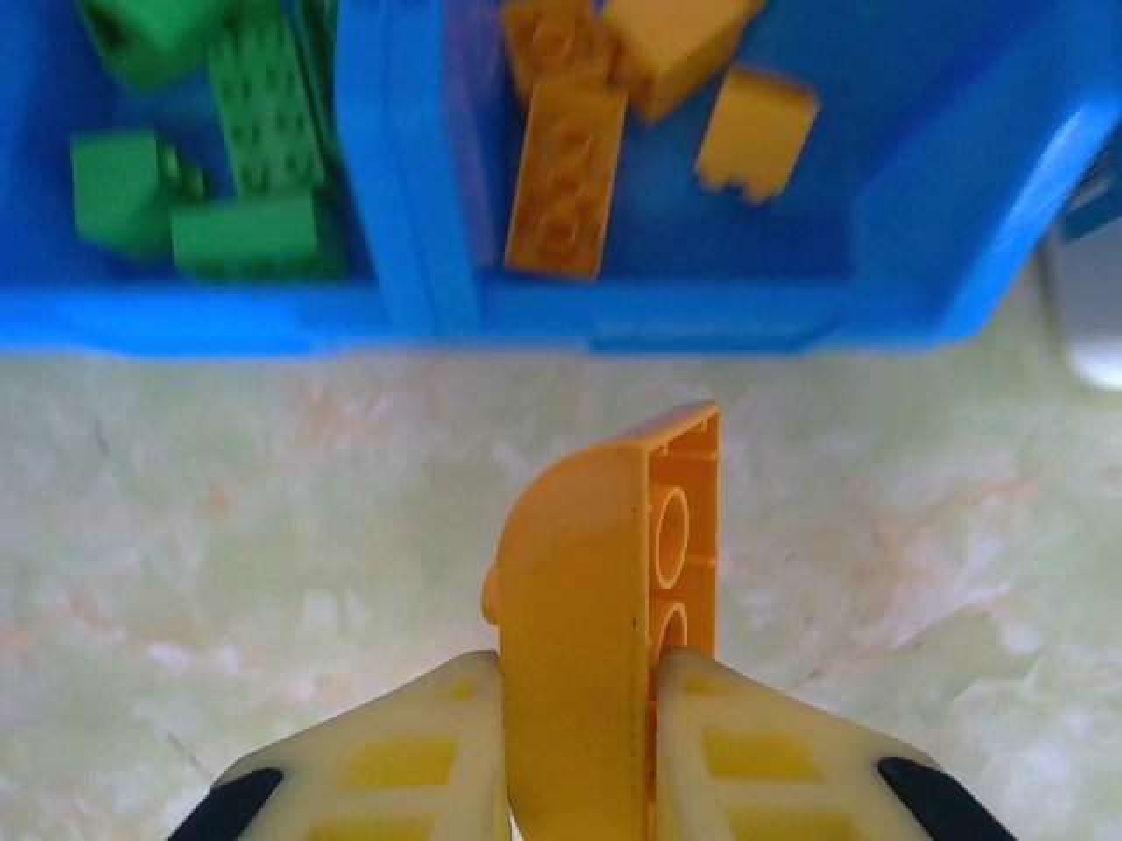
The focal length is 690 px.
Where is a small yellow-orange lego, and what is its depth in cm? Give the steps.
Location: (574, 130)
Edges: (519, 172), (612, 187)
Size in pixels = sqrt((612 - 519)**2 + (187 - 172)**2) = 94 px
Real size ~ 3.2 cm
Depth = focal length * real size / size in pixels = 690 * 3.2 / 94 = 23.5 cm
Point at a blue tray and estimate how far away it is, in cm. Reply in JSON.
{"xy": [968, 109], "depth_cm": 17.3}
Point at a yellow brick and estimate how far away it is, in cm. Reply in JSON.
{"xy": [679, 42], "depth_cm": 22.1}
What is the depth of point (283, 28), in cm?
23.8
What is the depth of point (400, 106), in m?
0.143
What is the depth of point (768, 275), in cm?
24.7
